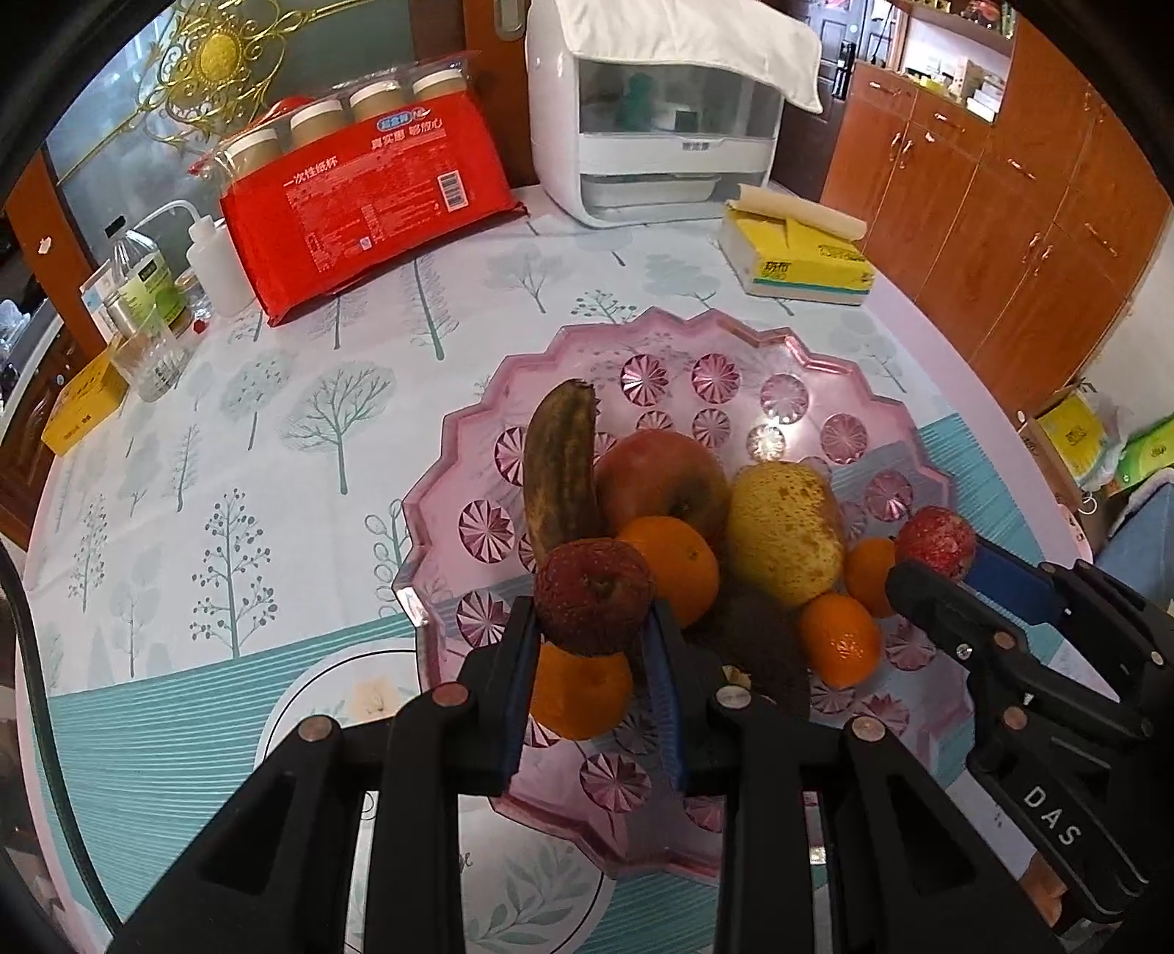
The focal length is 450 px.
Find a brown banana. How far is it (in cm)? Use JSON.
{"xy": [558, 456], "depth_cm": 18.0}
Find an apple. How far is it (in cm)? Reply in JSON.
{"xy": [661, 478], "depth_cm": 19.5}
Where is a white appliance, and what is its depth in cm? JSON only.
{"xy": [661, 133], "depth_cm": 32.4}
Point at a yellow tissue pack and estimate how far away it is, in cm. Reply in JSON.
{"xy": [800, 257], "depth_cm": 32.4}
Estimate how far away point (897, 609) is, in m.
0.118
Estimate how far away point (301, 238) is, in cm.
30.5
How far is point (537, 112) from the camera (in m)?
0.350
